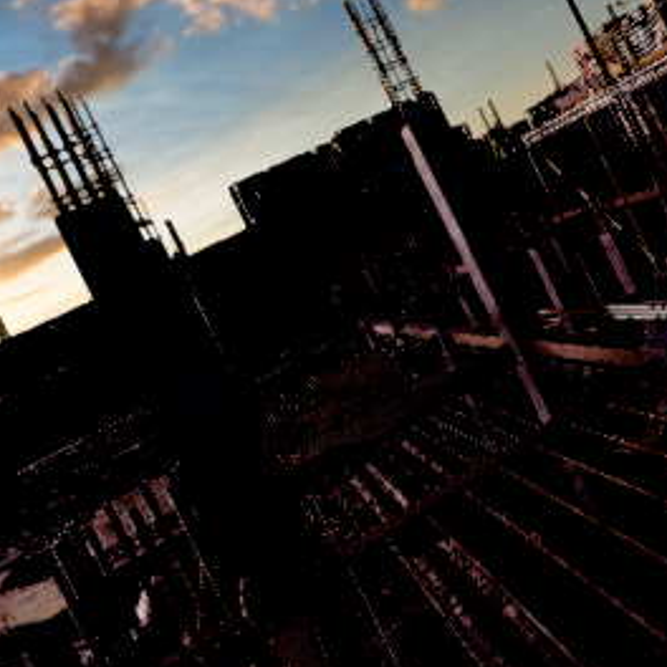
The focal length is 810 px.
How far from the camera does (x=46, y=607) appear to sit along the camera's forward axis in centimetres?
1294

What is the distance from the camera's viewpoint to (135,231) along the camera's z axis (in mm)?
7923

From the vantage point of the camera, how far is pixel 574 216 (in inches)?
1166

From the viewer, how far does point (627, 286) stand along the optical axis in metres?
19.5

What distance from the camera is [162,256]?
507 inches

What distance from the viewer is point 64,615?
13198 mm
